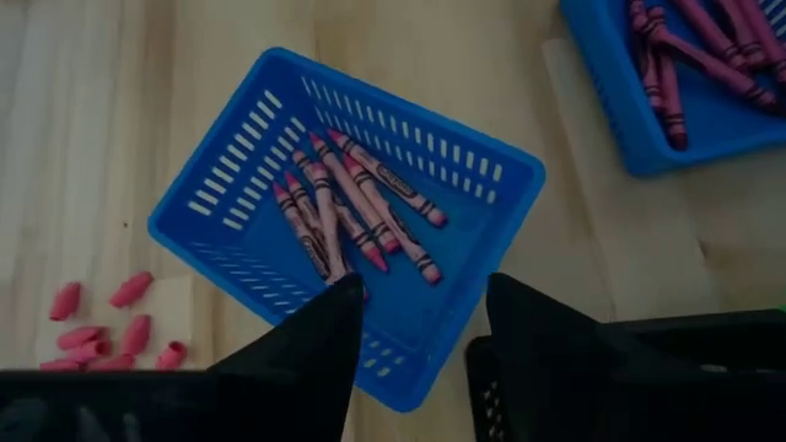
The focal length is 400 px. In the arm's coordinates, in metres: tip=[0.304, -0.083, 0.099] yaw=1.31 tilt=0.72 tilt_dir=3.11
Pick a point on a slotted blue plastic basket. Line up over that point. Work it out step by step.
Slotted blue plastic basket: at (216, 221)
Where the gripper would land: (446, 315)
Error right in the image ≈ -0.125 m
Error up in the image ≈ 0.057 m
Image right, in the arm's axes = (cos(yaw), sin(yaw)) = (cos(1.31), sin(1.31)) = (0.258, 0.966)
Image up, in the arm's axes = (-sin(yaw), cos(yaw)) = (-0.966, 0.258)
Move = error right × image right + error up × image up = -0.125 × (0.258, 0.966) + 0.057 × (-0.966, 0.258) = (-0.087, -0.106) m
Target = tip + move = (0.304, -0.083) + (-0.087, -0.106) = (0.217, -0.189) m
Distance to move = √((-0.087)² + (-0.106)²) = 0.137 m
Lined up before the move (within 0.02 m)? 0.137 ≥ 0.02, so no
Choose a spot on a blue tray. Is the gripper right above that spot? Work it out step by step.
Blue tray: at (730, 129)
Where the gripper would land: (446, 315)
Error right in the image ≈ 0.145 m
Error up in the image ≈ 0.095 m
Image right, in the arm's axes = (cos(yaw), sin(yaw)) = (cos(1.31), sin(1.31)) = (0.258, 0.966)
Image up, in the arm's axes = (-sin(yaw), cos(yaw)) = (-0.966, 0.258)
Move = error right × image right + error up × image up = 0.145 × (0.258, 0.966) + 0.095 × (-0.966, 0.258) = (-0.054, 0.165) m
Target = tip + move = (0.304, -0.083) + (-0.054, 0.165) = (0.250, 0.082) m
Distance to move = √((-0.054)² + 0.165²) = 0.174 m
Lined up (within 0.02 m)? 0.174 ≥ 0.02, so no
